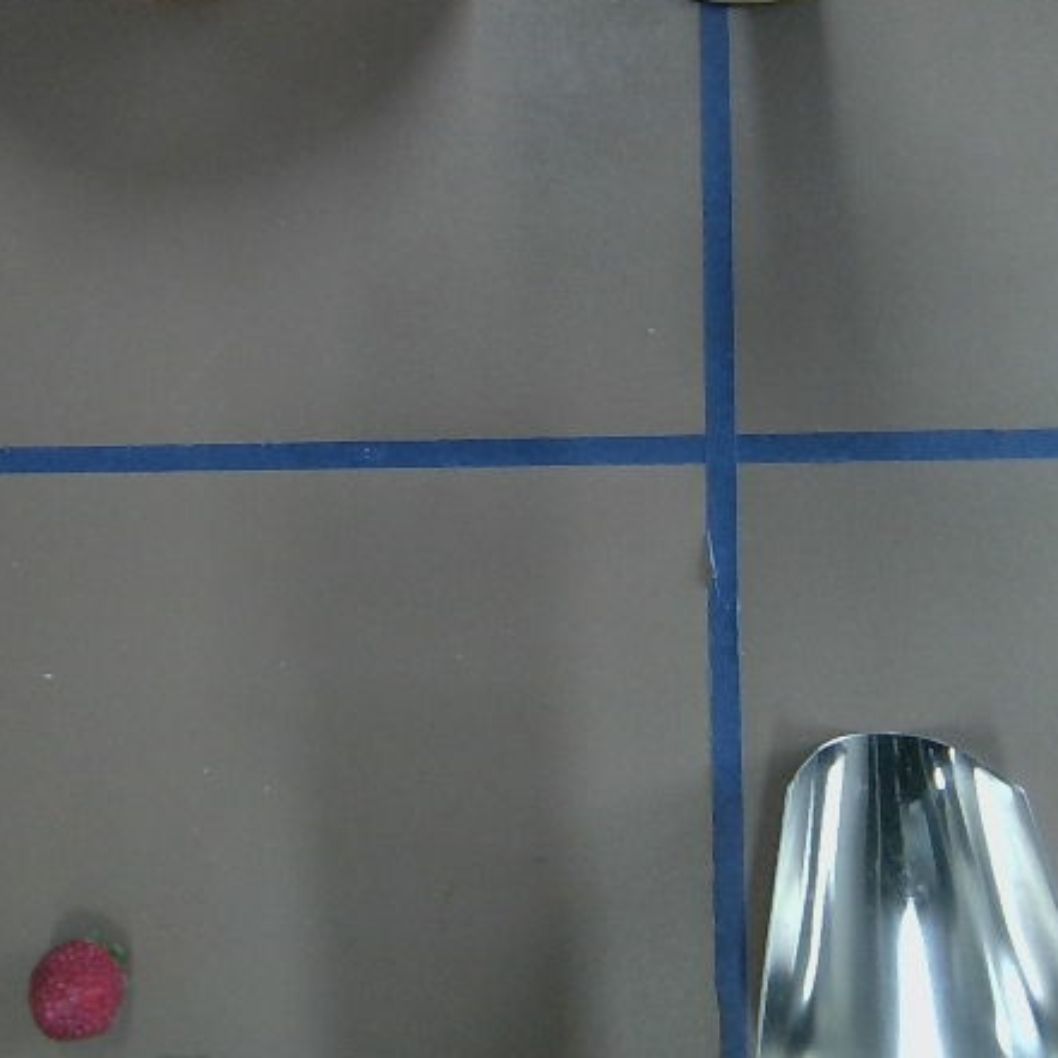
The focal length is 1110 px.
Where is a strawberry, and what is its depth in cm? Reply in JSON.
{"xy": [77, 984], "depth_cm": 37.1}
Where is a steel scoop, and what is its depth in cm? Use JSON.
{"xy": [915, 924], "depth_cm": 34.1}
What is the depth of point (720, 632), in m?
0.375
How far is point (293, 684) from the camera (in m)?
0.394
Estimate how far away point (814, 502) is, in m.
0.374
